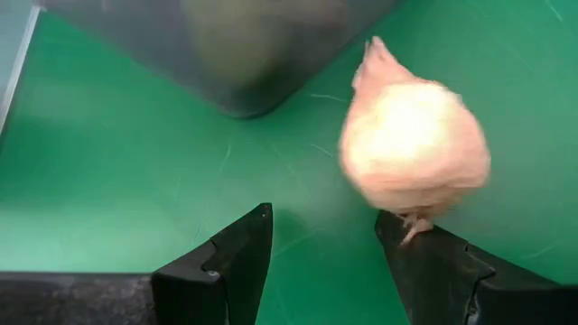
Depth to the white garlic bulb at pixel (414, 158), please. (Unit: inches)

3

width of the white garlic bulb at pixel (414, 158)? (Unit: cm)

4

